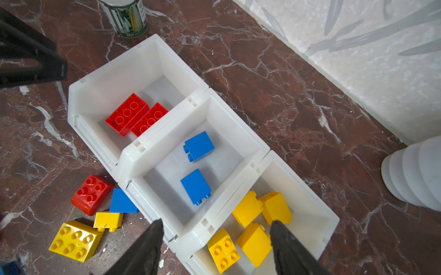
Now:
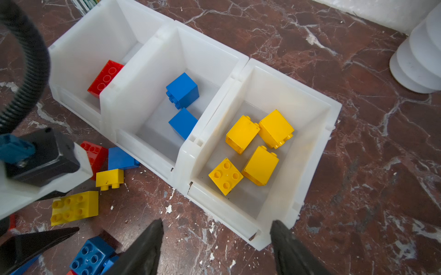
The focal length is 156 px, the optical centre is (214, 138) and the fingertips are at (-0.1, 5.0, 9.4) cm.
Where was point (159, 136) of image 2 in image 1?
[166, 183]
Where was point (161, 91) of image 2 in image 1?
[177, 140]
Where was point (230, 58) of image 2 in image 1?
[253, 143]
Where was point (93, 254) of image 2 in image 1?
out of view
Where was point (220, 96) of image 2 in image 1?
[236, 185]
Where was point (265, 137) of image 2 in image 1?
[265, 215]
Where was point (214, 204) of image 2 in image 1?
out of view
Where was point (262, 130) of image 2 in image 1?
[264, 210]
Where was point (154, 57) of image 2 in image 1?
[183, 121]
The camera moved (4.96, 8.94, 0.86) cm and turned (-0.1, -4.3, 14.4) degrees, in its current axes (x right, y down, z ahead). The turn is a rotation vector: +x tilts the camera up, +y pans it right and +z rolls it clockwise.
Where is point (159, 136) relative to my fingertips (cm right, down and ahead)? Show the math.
Same point in image 1: (166, 183)
Lens distortion: small
Corrected for the turn = (166, 183) rotated by (0.1, 4.3, -14.4) degrees = (191, 191)
Disparity in y = 191 − 136 = 55 px
Pixels from centre = 191 − 138 = 53 px
Depth = (focal length × move down − pixels from centre × move ahead) / disparity = (156 × 8.94 − 53 × 0.86) / 55 = (1394.64 − 45.58) / 55 = 1349.06 / 55 = 24.5 cm
Right of the camera = (x − centre x) × depth / focal length = (159 − 214) × 24.5 / 156 = -8.6 cm
Down from the camera = (y − centre y) × depth / focal length = (136 − 138) × 24.5 / 156 = -0.3 cm
Offset = (right, down, depth) − fingertips = (-8.6, -0.3, 24.5) − (-0.1, 5.0, 9.4) = (-8.5, -5.3, 15.1) cm
Between the fingers? no
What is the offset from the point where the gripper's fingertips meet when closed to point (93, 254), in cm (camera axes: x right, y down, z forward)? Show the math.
Same point in image 1: out of view, so can't triangulate
Depth by eye ≈ 19.0 cm
Right of the camera ≈ -14.8 cm
Down from the camera ≈ 13.3 cm
Offset = (right, down, depth) − fingertips = (-14.8, 13.3, 19.0) − (-0.1, 5.0, 9.4) = (-14.7, 8.3, 9.6) cm
Between the fingers? no
